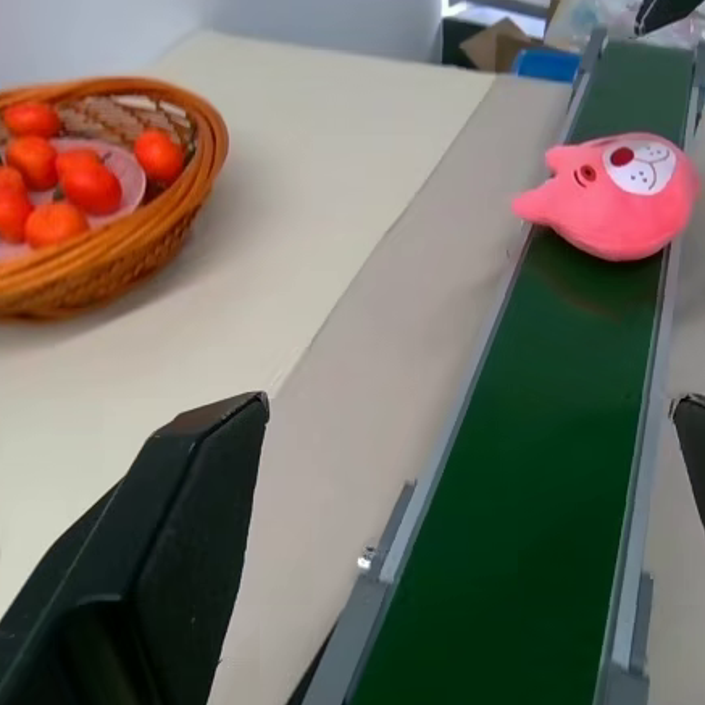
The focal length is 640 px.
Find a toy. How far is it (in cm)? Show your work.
Location: (618, 194)
Edge pixels: (547, 154), (684, 226)
Apparent size = √((684 - 547)² + (226 - 154)²) = 155 px
Physical size ≈ 9.2 cm
Depth = focal length · physical size / apparent size = 640 · 9.2 / 155 = 38.0 cm
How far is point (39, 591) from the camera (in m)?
0.060
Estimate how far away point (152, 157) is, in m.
0.459
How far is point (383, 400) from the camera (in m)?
0.381
